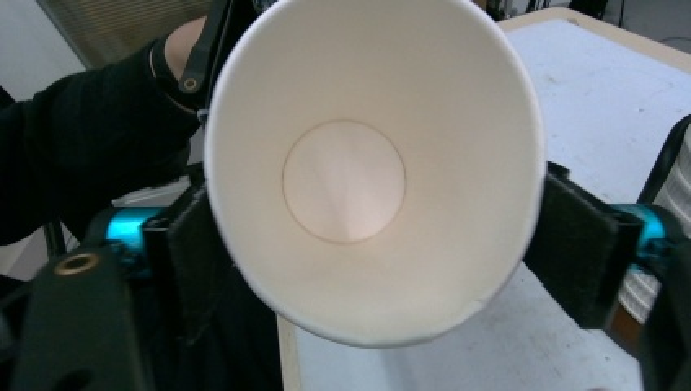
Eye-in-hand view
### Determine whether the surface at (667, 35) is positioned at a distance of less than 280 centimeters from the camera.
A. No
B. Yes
B

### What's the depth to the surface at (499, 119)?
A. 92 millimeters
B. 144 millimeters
A

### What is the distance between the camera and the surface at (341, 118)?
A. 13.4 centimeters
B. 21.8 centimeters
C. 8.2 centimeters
A

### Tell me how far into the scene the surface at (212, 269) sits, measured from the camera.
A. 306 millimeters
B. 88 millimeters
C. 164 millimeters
B

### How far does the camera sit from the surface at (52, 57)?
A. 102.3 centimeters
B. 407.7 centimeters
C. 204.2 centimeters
C

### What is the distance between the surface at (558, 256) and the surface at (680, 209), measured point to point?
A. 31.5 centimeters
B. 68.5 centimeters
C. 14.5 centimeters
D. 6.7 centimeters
C

